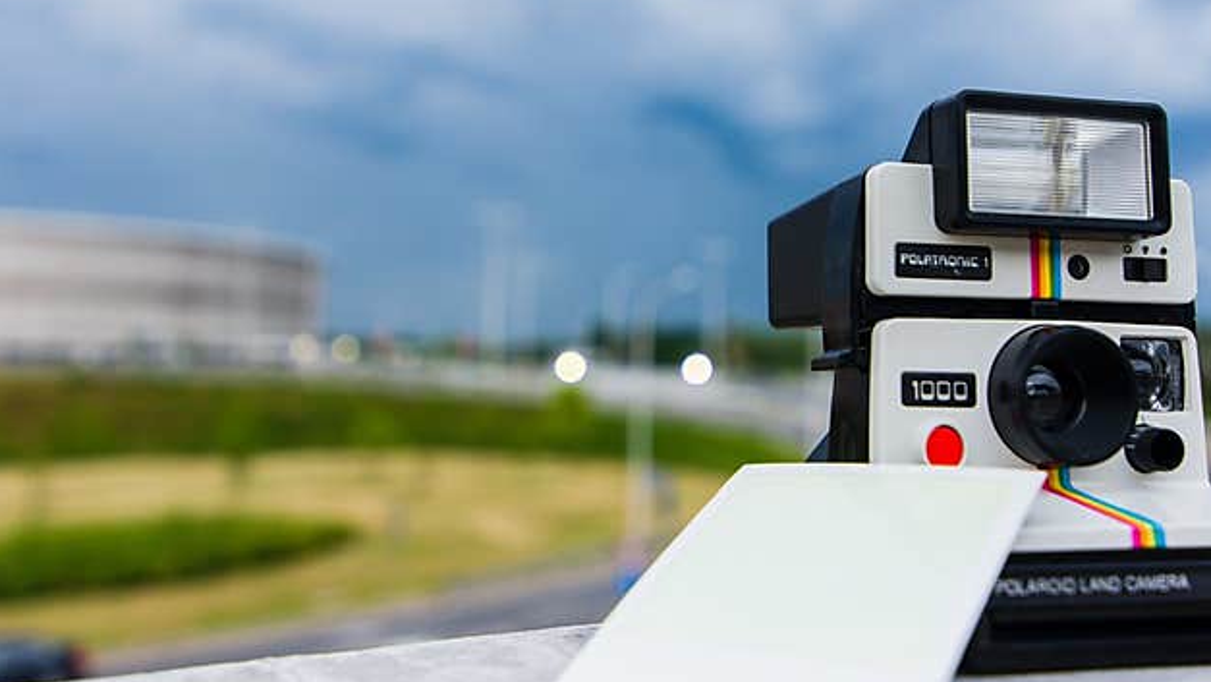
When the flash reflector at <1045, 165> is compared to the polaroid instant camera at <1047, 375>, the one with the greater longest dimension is the polaroid instant camera.
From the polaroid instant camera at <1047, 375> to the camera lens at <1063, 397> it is 0.3 inches.
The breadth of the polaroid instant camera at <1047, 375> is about 4.2 inches.
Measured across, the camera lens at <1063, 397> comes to 1.5 inches.
